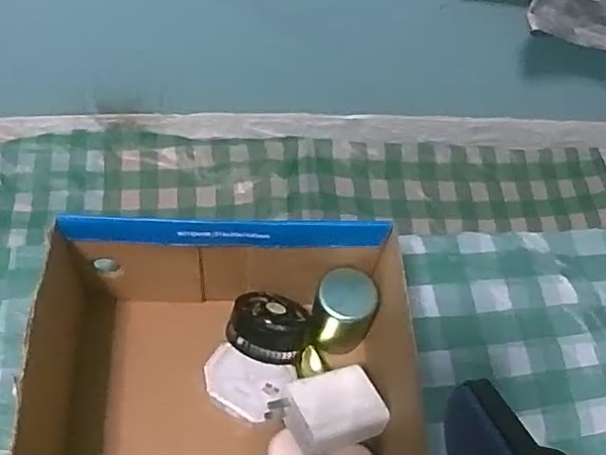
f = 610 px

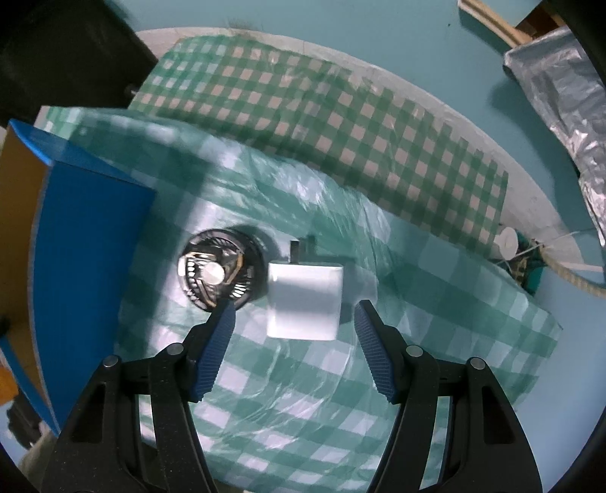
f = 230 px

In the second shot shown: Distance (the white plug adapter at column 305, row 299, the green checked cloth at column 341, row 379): 8.9 centimeters
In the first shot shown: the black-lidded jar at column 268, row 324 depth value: 41.0 centimeters
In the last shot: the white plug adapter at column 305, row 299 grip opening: 4.7 centimeters
